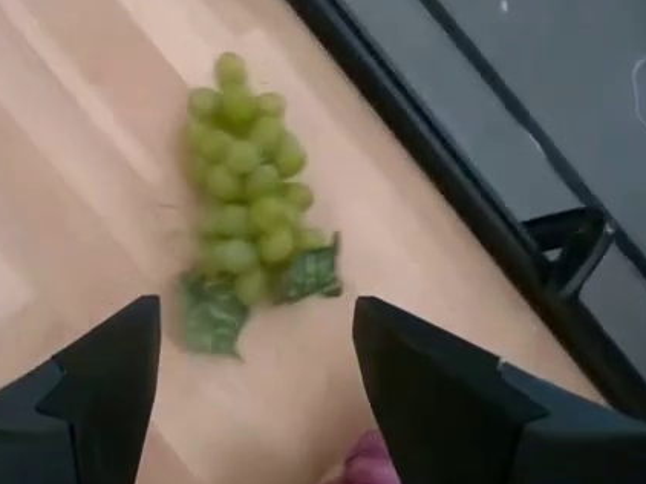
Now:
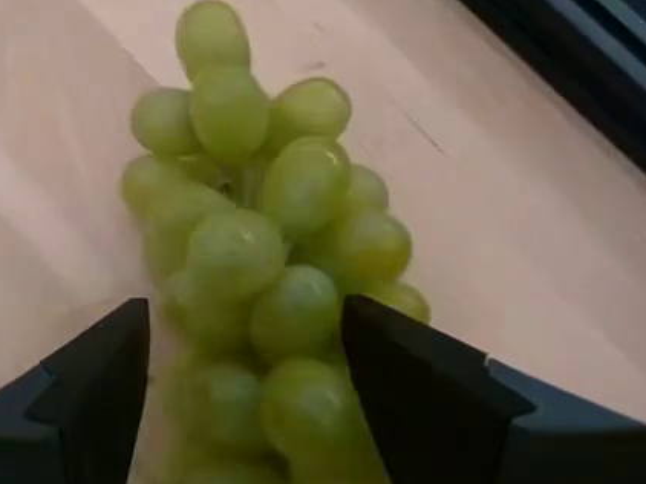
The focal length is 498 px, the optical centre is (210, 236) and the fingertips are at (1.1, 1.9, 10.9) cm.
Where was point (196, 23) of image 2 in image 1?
[226, 64]
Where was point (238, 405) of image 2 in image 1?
[237, 219]
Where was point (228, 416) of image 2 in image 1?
[233, 224]
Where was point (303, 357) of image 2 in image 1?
[269, 196]
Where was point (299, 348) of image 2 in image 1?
[266, 191]
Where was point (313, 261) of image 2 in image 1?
[270, 162]
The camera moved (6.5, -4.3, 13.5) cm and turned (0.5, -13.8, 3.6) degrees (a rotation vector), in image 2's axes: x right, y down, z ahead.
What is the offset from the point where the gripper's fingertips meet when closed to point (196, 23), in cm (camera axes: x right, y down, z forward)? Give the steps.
Match in image 1: (226, 64)
Lens distortion: small
With the camera's turn undone = (226, 64) rotated by (-0.5, 13.8, -3.6) degrees = (338, 58)
Disparity in x = 338 - 196 = 142 px
Pixels from centre = 338 - 210 = 128 px
Depth = (focal length * move right - pixels from centre * move ahead) / disparity = (498 * 6.5 - 128 * 13.5) / 142 = (3237 - 1728) / 142 = 1509 / 142 = 10.6 cm
Right of the camera = (x - centre x) * depth / focal length = (196 - 210) * 10.6 / 498 = -0.3 cm
Down from the camera = (y - centre y) * depth / focal length = (23 - 236) * 10.6 / 498 = -4.5 cm
From the fingertips = (right, down, depth) - fingertips = (-0.3, -4.5, 10.6) - (1.1, 1.9, 10.9) = (-1.4, -6.4, -0.3) cm
Between the fingers? no
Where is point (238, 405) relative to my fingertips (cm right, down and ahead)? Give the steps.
Match in image 1: (237, 219)
Lens distortion: small
With the camera's turn undone = (237, 219) rotated by (-0.5, 13.8, -3.6) degrees = (360, 217)
Disparity in y = 217 - 405 = -188 px
Pixels from centre = 217 - 236 = -19 px
Depth = (focal length * move down - pixels from centre * move ahead) / disparity = (498 * (-4.3) - (-19) * 13.5) / (-188) = (-2141.4 - (-256.5)) / (-188) = -1884.9 / (-188) = 10.0 cm
Right of the camera = (x - centre x) * depth / focal length = (238 - 210) * 10.0 / 498 = 0.6 cm
Down from the camera = (y - centre y) * depth / focal length = (405 - 236) * 10.0 / 498 = 3.4 cm
From the fingertips = (right, down, depth) - fingertips = (0.6, 3.4, 10.0) - (1.1, 1.9, 10.9) = (-0.5, 1.5, -0.9) cm
Between the fingers? maybe
